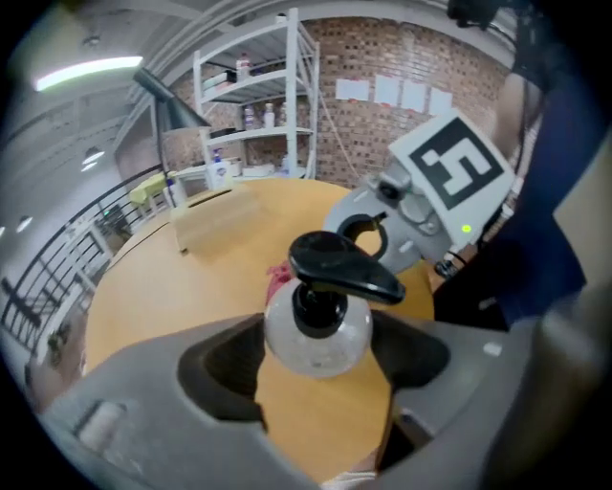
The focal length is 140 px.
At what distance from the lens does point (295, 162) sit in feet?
3.254

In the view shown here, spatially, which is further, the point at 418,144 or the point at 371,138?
the point at 371,138

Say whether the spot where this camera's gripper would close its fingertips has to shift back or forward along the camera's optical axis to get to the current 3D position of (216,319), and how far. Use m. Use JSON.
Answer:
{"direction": "forward", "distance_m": 0.074}

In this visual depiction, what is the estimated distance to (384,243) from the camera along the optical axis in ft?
0.377

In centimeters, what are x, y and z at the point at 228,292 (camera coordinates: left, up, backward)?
(14.6, -8.6, -22.2)

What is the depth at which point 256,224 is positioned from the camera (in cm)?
38.5

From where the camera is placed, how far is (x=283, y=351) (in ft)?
0.310

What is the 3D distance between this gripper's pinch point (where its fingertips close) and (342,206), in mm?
94

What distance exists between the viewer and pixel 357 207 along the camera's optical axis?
0.414ft

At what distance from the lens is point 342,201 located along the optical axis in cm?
13.3

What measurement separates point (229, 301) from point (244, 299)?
2.7 centimetres

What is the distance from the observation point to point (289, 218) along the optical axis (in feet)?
1.330

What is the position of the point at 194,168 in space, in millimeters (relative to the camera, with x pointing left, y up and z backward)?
(1560, 985, -1471)

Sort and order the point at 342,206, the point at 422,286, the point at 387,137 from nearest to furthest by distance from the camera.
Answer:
the point at 342,206, the point at 422,286, the point at 387,137

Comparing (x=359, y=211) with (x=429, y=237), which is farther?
(x=359, y=211)

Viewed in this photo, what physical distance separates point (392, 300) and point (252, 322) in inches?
3.57

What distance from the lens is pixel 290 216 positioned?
413mm

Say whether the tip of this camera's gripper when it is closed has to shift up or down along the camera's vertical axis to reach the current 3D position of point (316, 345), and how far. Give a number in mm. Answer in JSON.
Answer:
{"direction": "down", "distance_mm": 20}

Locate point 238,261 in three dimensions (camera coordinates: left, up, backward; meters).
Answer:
(0.153, -0.039, -0.278)

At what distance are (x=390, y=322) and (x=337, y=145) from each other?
1.619m

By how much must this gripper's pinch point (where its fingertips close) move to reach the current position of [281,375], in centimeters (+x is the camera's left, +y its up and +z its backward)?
(4.4, -10.4, -2.2)

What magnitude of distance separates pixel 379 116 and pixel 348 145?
16.40 inches

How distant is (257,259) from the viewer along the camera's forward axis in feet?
0.932

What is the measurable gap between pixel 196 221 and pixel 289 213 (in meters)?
0.254

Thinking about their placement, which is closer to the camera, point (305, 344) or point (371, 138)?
point (305, 344)

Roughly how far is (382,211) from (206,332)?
0.151 metres

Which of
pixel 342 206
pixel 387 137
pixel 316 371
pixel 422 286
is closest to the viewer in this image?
pixel 316 371
